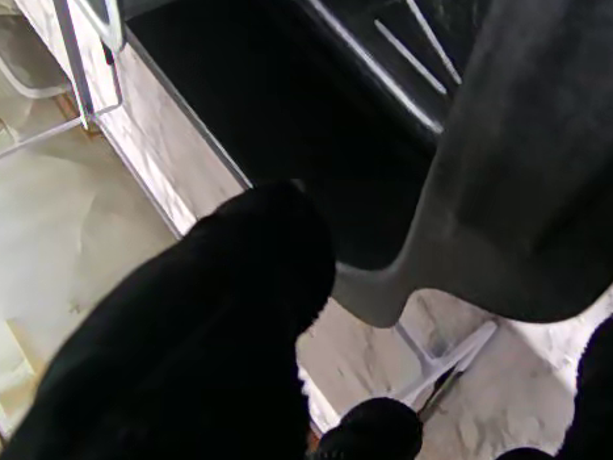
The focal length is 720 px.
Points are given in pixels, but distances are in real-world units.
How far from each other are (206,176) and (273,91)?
0.255 m

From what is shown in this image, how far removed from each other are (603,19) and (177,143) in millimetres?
452

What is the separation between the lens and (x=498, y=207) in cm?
12.0

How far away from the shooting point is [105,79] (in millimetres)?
602

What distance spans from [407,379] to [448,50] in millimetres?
201

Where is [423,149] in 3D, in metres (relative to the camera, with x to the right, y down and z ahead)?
(0.037, -0.026, 0.222)

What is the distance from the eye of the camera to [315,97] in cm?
23.9

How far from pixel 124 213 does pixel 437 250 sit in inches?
30.73

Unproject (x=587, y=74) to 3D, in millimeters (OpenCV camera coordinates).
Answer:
(36, -20, 87)

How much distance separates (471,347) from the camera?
267mm

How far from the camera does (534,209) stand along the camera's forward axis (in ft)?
0.366

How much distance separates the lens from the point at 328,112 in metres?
0.236

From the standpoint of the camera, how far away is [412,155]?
0.223 m

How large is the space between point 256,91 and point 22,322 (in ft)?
2.092

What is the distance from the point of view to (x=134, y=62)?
501 millimetres

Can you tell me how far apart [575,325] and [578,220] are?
12.4 centimetres

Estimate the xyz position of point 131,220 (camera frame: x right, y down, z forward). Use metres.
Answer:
(-0.200, -0.014, 0.882)

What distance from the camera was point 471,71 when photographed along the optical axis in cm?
10.9
